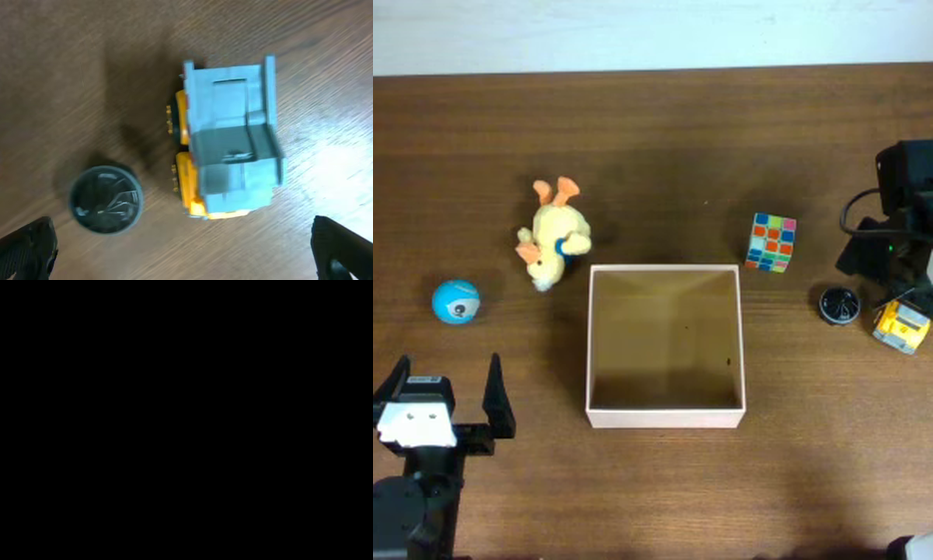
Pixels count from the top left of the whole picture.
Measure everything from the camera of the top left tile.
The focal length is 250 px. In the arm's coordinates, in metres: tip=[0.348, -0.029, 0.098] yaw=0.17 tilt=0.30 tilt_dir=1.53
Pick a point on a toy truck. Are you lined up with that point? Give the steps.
Toy truck: pixel (229, 140)
Where the gripper would land: (168, 165)
Error right in the picture ≈ 0.029 m
Error up in the picture ≈ 0.029 m
Picture right, in the arm's axes = (cos(yaw), sin(yaw)) = (cos(0.17), sin(0.17)) = (0.986, 0.169)
Picture up, in the arm's axes = (-sin(yaw), cos(yaw)) = (-0.169, 0.986)
Move = error right * picture right + error up * picture up = 0.029 * (0.986, 0.169) + 0.029 * (-0.169, 0.986) = (0.024, 0.033) m
Goal = tip + move = (0.348, -0.029) + (0.024, 0.033) = (0.372, 0.004) m
Length of the move = sqrt(0.024^2 + 0.033^2) = 0.041 m
Lined up (within 0.02 m)? 0.041 >= 0.02, so no
